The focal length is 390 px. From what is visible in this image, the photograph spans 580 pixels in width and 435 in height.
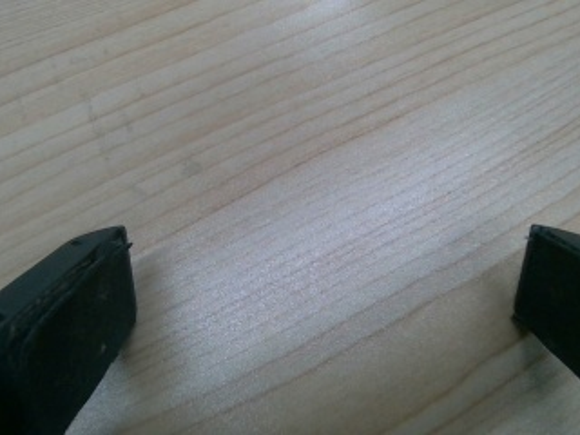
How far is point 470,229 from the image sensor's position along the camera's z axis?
0.345 feet

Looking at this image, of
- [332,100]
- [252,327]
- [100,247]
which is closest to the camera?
[100,247]

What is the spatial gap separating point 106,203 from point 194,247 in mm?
29

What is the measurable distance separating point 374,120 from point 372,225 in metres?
0.034

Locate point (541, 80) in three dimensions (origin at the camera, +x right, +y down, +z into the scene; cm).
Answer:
(7.9, -4.3, 12.4)

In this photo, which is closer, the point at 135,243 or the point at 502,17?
the point at 135,243

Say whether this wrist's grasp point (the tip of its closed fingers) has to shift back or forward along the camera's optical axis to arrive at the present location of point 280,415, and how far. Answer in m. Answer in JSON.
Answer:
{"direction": "back", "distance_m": 0.025}

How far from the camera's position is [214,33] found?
0.429ft

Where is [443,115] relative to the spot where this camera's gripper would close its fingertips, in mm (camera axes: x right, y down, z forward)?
(38, -38, 5)

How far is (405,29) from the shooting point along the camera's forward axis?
13.2cm

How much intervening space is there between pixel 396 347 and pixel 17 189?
0.111 metres

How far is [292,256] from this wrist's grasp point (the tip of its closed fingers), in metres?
0.013

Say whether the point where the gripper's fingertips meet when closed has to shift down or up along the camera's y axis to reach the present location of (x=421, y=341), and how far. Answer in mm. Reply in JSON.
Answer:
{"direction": "down", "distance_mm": 22}

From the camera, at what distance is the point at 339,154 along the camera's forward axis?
114 millimetres

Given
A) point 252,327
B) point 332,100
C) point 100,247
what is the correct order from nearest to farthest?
1. point 100,247
2. point 252,327
3. point 332,100

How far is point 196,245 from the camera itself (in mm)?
103

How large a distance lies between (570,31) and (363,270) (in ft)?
0.361

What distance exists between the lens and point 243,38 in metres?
0.130

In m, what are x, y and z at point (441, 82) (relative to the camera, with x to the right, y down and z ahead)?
(0.047, -0.042, 0.123)

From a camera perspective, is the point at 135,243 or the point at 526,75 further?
the point at 526,75

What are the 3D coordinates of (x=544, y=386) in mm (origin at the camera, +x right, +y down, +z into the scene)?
(58, 39, 91)

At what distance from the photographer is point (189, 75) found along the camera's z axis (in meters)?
0.124

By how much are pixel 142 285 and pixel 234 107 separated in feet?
0.191

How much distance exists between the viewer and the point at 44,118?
11.8cm

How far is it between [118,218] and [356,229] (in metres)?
0.064

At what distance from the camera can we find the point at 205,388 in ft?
0.297

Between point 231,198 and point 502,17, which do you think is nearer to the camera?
point 231,198
